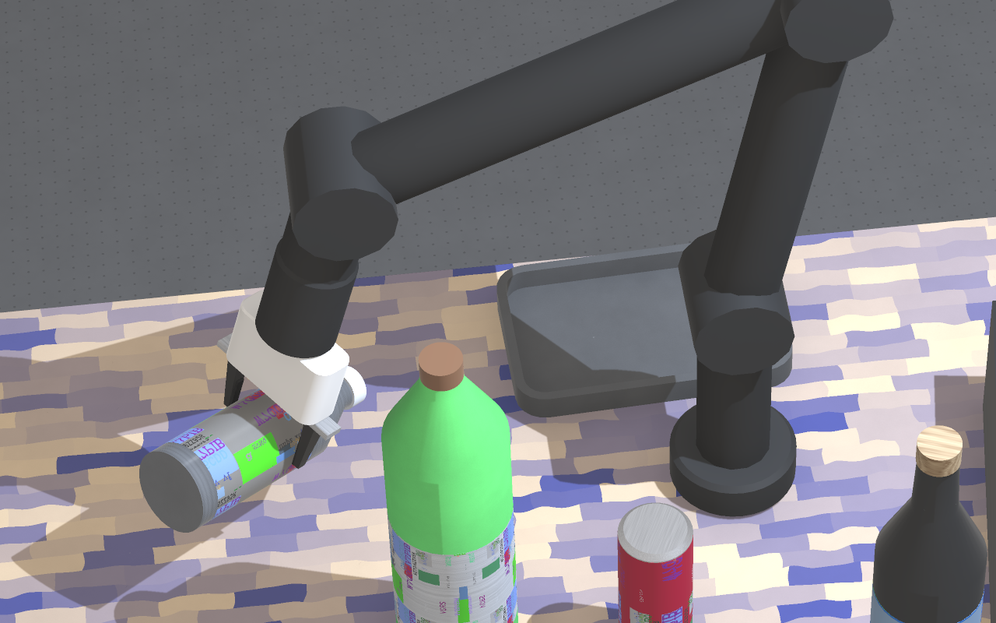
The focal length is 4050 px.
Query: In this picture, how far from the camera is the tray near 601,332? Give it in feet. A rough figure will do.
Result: 10
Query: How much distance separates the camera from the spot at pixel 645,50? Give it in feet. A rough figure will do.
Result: 9
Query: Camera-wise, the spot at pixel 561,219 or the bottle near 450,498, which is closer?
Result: bottle near 450,498
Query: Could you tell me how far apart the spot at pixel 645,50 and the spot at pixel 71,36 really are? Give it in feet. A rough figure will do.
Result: 5
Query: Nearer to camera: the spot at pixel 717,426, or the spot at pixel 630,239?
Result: spot at pixel 717,426
